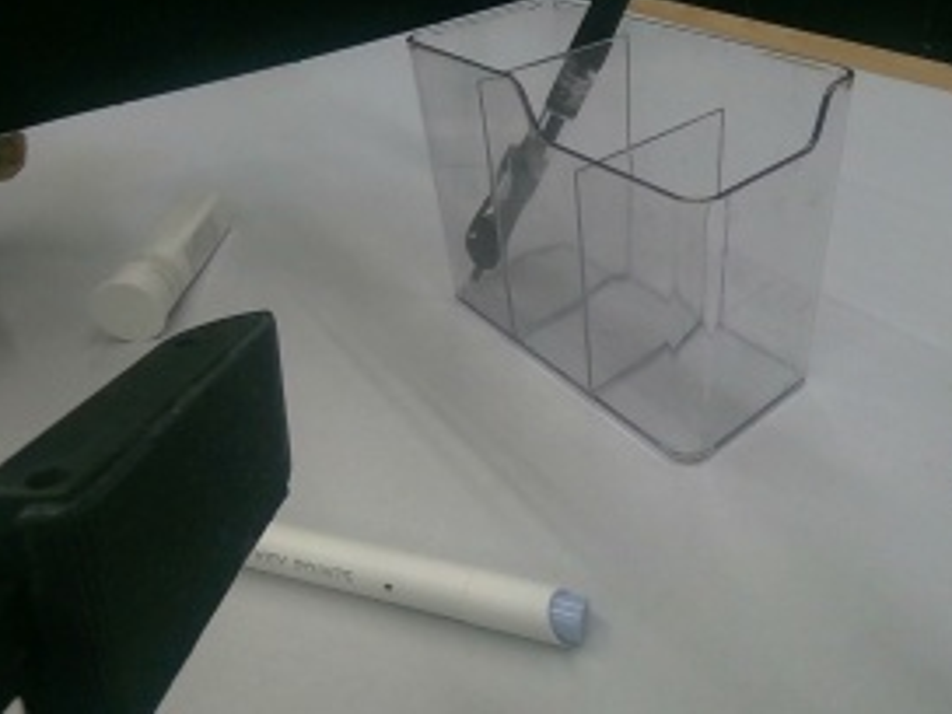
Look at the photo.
(1) I'd like to know the width of the organizer.
Options: 2.6 inches | 5.1 inches
Solution: 5.1 inches
(2) how wide is the white marker located at (131, 302), more than 2 inches?
Options: No | Yes
Solution: No
